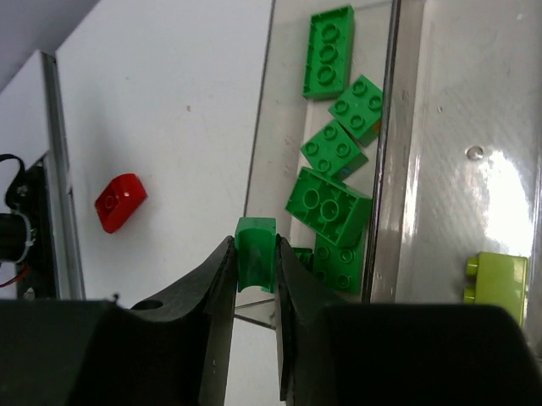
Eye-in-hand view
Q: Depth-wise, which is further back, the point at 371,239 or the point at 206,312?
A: The point at 371,239
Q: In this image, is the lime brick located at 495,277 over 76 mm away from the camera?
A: Yes
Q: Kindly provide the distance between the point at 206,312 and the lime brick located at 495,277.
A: 141 mm
